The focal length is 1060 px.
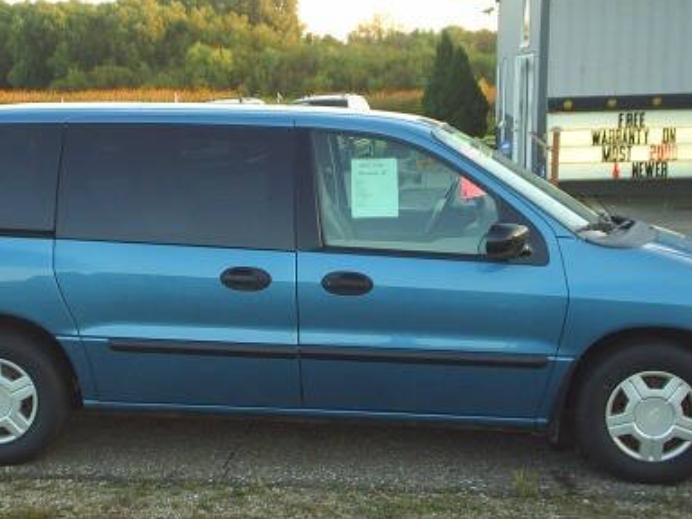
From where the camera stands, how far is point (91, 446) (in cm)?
548

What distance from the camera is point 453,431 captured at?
5630 millimetres

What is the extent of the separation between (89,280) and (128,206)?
0.40 meters

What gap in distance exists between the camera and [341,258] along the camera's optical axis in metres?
4.84

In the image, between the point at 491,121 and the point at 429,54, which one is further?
the point at 429,54

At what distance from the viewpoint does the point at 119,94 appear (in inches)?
1759

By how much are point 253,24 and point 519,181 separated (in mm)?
70658

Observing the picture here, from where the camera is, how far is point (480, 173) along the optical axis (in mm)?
4943

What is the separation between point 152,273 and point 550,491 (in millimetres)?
2083

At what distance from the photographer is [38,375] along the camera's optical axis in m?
5.04

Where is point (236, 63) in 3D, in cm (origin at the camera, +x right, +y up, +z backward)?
(-658, 1179, -6346)

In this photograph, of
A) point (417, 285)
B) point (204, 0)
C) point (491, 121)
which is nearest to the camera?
point (417, 285)

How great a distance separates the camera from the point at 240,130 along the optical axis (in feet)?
16.6

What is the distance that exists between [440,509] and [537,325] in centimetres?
92

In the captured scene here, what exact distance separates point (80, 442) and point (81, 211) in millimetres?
1291

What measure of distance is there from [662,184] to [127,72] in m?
54.6

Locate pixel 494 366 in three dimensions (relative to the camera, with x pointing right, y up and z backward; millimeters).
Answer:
(674, -486, -4806)

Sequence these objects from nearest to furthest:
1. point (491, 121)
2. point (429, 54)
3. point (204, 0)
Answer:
1. point (491, 121)
2. point (429, 54)
3. point (204, 0)

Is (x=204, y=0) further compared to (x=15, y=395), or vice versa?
(x=204, y=0)

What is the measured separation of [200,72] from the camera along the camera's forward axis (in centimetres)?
6278

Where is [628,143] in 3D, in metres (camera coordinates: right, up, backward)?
(4.01, 1.65, -15.06)

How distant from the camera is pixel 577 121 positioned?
15100mm

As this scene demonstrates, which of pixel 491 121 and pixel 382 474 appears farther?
pixel 491 121
